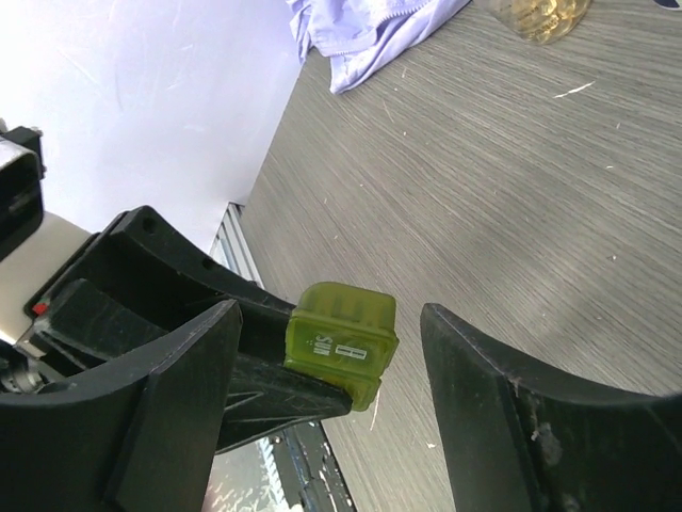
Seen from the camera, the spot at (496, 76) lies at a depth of 32.3 cm.
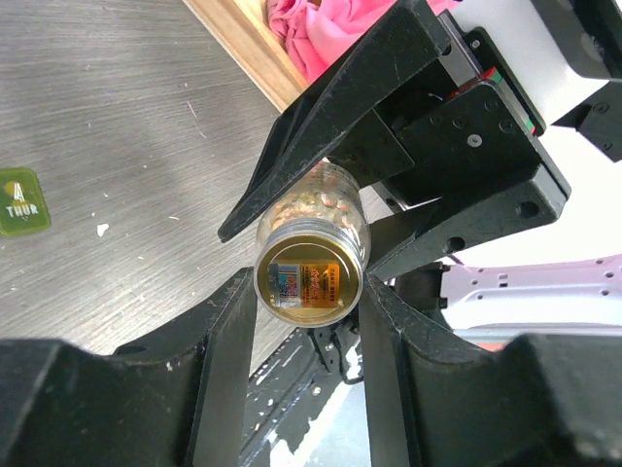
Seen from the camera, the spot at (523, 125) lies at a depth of 14.1 cm.
